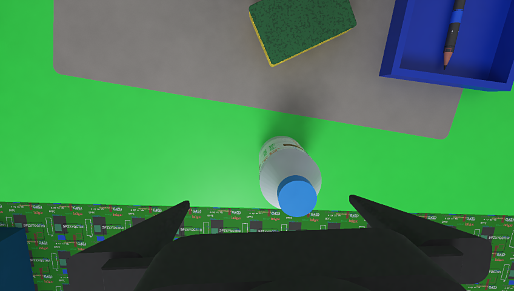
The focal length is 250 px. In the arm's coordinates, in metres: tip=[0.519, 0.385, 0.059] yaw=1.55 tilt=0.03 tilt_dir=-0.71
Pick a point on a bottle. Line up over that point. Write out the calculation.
Bottle: at (288, 176)
Going straight down, the gripper lands at: (265, 167)
Error right in the picture ≈ 0.018 m
Error up in the picture ≈ -0.001 m
Picture right, in the arm's axes = (cos(yaw), sin(yaw)) = (cos(1.55), sin(1.55)) = (0.021, 1.000)
Picture up, in the arm's axes = (-sin(yaw), cos(yaw)) = (-1.000, 0.021)
Move = error right * picture right + error up * picture up = 0.018 * (0.021, 1.000) + (-0.001) * (-1.000, 0.021) = (0.001, 0.018) m
Goal = tip + move = (0.519, 0.385) + (0.001, 0.018) = (0.520, 0.403) m
Length of the move = sqrt(0.001^2 + 0.018^2) = 0.018 m
Lined up to begin with (within 0.02 m)? 0.018 < 0.02, so yes
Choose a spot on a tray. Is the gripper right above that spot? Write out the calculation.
Tray: at (471, 50)
Going straight down, the gripper lands at: (265, 167)
Error right in the picture ≈ 0.247 m
Error up in the picture ≈ 0.110 m
Picture right, in the arm's axes = (cos(yaw), sin(yaw)) = (cos(1.55), sin(1.55)) = (0.021, 1.000)
Picture up, in the arm's axes = (-sin(yaw), cos(yaw)) = (-1.000, 0.021)
Move = error right * picture right + error up * picture up = 0.247 * (0.021, 1.000) + 0.110 * (-1.000, 0.021) = (-0.105, 0.249) m
Goal = tip + move = (0.519, 0.385) + (-0.105, 0.249) = (0.414, 0.634) m
Length of the move = sqrt((-0.105)^2 + 0.249^2) = 0.270 m
Lined up (within 0.02 m)? 0.270 >= 0.02, so no
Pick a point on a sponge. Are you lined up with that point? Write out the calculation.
Sponge: at (298, 25)
Going straight down, the gripper lands at: (265, 167)
Error right in the picture ≈ 0.039 m
Error up in the picture ≈ 0.135 m
Picture right, in the arm's axes = (cos(yaw), sin(yaw)) = (cos(1.55), sin(1.55)) = (0.021, 1.000)
Picture up, in the arm's axes = (-sin(yaw), cos(yaw)) = (-1.000, 0.021)
Move = error right * picture right + error up * picture up = 0.039 * (0.021, 1.000) + 0.135 * (-1.000, 0.021) = (-0.134, 0.042) m
Goal = tip + move = (0.519, 0.385) + (-0.134, 0.042) = (0.385, 0.427) m
Length of the move = sqrt((-0.134)^2 + 0.042^2) = 0.140 m
Lined up (within 0.02 m)? 0.140 >= 0.02, so no
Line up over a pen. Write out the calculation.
Pen: at (453, 30)
Going straight down, the gripper lands at: (265, 167)
Error right in the picture ≈ 0.215 m
Error up in the picture ≈ 0.130 m
Picture right, in the arm's axes = (cos(yaw), sin(yaw)) = (cos(1.55), sin(1.55)) = (0.021, 1.000)
Picture up, in the arm's axes = (-sin(yaw), cos(yaw)) = (-1.000, 0.021)
Move = error right * picture right + error up * picture up = 0.215 * (0.021, 1.000) + 0.130 * (-1.000, 0.021) = (-0.125, 0.218) m
Goal = tip + move = (0.519, 0.385) + (-0.125, 0.218) = (0.394, 0.603) m
Length of the move = sqrt((-0.125)^2 + 0.218^2) = 0.251 m
Lined up to begin with (within 0.02 m)? 0.251 >= 0.02, so no
